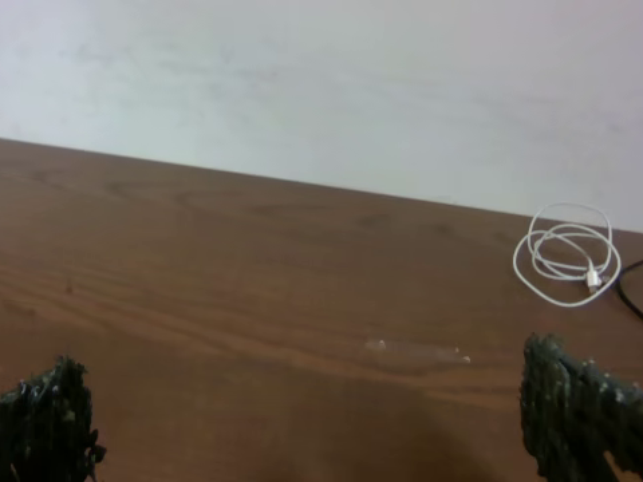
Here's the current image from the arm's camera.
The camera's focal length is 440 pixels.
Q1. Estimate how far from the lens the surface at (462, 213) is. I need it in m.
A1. 0.591 m.

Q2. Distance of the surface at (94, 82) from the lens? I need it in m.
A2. 0.592 m.

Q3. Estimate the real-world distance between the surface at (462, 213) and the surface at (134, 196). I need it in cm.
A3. 42.9 cm.

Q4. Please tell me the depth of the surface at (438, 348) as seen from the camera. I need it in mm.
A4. 362 mm.

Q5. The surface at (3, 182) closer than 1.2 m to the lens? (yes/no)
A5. Yes.

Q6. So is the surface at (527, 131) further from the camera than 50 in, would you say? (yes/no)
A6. No.

